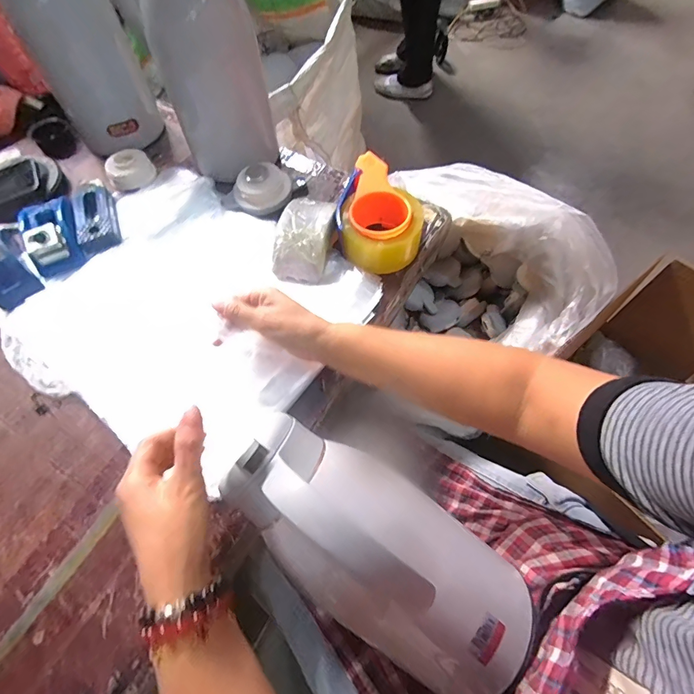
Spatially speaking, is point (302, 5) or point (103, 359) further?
point (302, 5)

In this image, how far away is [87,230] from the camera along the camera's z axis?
553mm

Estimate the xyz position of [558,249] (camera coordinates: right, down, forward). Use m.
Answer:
(0.346, -0.158, 0.648)

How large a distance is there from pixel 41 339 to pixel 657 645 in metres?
0.634

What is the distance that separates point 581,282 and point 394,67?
1815mm

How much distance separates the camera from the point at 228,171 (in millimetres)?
644

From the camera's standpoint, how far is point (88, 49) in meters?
0.581

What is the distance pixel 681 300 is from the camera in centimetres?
75.7

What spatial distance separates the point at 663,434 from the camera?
241 millimetres

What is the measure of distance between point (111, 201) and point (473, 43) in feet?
8.027

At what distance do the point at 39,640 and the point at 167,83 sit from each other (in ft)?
2.110

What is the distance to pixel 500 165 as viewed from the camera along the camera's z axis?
1.762 meters

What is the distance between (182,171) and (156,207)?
0.302 feet

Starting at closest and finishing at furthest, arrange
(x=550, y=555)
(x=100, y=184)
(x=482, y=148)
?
(x=550, y=555), (x=100, y=184), (x=482, y=148)

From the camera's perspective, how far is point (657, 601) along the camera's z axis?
21.4 cm

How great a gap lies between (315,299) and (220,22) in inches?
14.23

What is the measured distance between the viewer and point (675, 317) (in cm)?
79.0

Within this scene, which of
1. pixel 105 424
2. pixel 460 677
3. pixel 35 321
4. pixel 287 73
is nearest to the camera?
pixel 460 677

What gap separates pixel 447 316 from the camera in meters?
0.847

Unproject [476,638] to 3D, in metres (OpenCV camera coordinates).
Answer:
(0.106, 0.238, 0.325)

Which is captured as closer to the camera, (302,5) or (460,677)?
(460,677)

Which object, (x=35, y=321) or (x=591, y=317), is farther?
(x=591, y=317)

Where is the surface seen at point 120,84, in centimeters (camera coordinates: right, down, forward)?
(-35.6, -41.3, 62.4)
